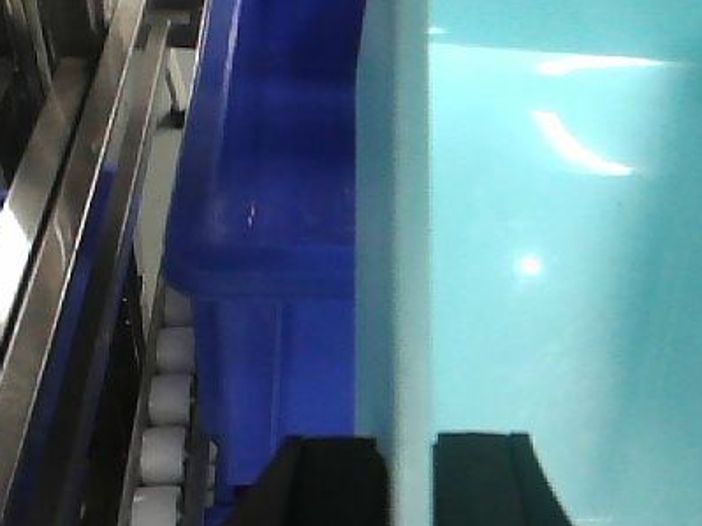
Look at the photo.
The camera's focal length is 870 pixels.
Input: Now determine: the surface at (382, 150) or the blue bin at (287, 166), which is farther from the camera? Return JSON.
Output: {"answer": "blue bin at (287, 166)"}
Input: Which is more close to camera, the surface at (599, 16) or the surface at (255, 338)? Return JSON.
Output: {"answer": "surface at (599, 16)"}
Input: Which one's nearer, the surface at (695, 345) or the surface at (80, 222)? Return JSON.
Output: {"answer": "surface at (695, 345)"}
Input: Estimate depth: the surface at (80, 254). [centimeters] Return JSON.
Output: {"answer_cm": 56.4}
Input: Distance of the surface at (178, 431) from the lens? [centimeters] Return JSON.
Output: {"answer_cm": 49.7}
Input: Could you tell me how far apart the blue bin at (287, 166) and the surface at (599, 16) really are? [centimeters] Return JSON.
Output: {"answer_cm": 45.7}
